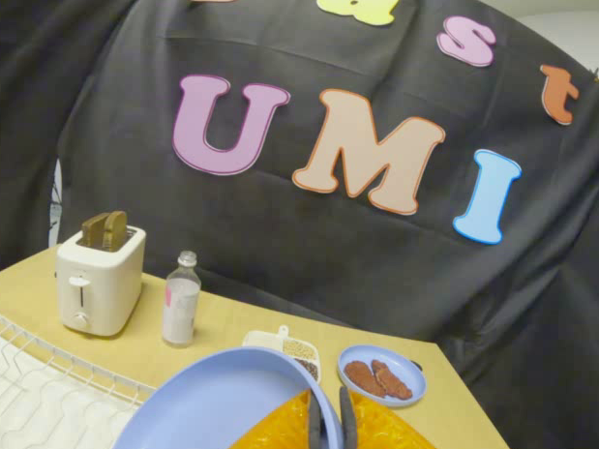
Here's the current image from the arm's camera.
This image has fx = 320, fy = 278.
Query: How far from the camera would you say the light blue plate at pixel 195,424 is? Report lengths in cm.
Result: Close to 16.9 centimeters.
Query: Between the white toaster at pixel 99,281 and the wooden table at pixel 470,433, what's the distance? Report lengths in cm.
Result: Straight line: 72.7 centimeters.
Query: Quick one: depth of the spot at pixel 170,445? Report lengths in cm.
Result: It's 15.3 centimeters away.
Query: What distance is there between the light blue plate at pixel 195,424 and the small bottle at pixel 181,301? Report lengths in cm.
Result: About 34.4 centimeters, straight-line.
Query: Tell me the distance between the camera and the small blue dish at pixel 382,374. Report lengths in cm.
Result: Roughly 54.2 centimeters from the viewpoint.
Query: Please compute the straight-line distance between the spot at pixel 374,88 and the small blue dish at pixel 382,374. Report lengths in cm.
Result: About 80.3 centimeters apart.
